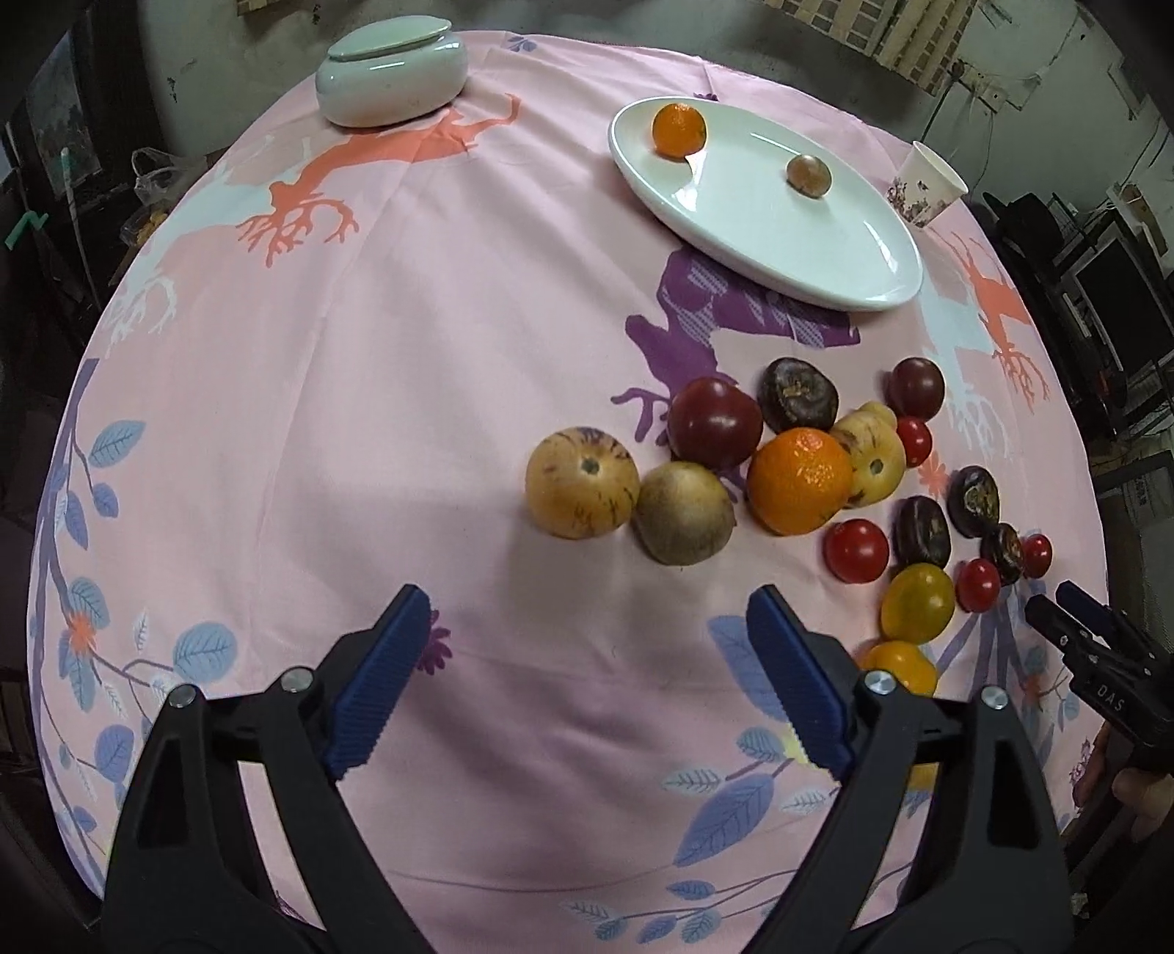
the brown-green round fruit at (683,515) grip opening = 37 mm
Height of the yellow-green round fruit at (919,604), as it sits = 35 mm
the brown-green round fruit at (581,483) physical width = 41 mm
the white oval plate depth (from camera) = 275 mm
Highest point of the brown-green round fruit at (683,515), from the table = 26 mm
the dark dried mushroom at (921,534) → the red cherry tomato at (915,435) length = 57 mm
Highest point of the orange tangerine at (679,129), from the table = 44 mm
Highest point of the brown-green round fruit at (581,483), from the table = 30 mm
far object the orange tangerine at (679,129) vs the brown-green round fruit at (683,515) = The orange tangerine
